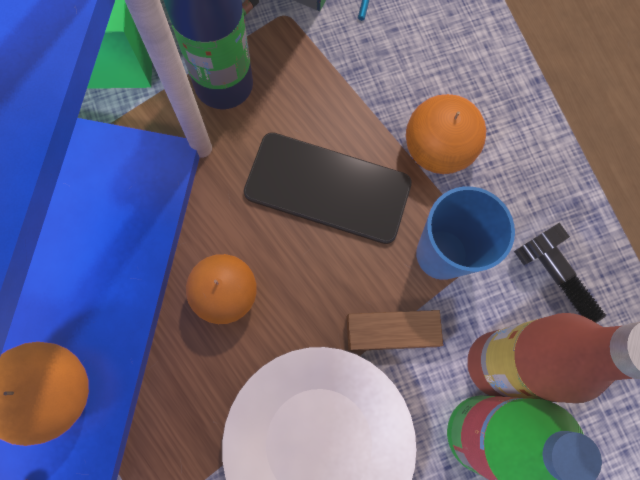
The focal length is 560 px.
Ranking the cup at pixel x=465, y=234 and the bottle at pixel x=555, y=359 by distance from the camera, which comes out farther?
The cup is more distant.
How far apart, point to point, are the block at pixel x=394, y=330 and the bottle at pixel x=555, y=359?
6.5 inches
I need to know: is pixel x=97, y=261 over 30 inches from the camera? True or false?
False.
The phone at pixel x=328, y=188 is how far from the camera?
It's about 21.3 inches away.
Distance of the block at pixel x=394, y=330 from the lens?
It's 19.6 inches away.
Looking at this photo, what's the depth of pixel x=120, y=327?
The depth is 19.3 inches.
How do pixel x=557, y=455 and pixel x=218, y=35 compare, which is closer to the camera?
Pretty sure it's pixel x=557, y=455.
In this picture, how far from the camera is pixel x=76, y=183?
I'd say 20.5 inches.
